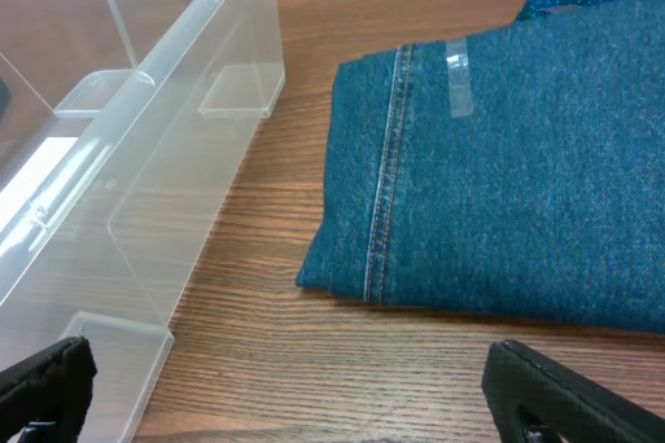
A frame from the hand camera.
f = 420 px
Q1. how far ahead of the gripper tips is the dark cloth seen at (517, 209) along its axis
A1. 115mm

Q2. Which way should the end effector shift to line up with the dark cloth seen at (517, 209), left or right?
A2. Right

